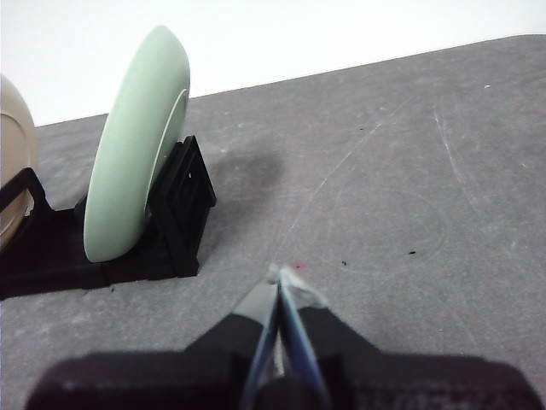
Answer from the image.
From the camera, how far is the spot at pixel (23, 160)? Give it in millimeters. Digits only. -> 389
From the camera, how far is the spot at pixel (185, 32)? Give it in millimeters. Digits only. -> 701
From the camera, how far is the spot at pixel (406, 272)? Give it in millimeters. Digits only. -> 284
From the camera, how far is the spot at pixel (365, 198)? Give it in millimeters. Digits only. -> 370
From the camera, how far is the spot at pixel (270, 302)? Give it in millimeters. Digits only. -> 105
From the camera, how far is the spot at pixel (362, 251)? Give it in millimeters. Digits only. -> 310
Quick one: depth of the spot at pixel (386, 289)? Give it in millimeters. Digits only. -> 274
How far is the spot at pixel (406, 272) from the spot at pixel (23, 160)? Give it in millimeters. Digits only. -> 378
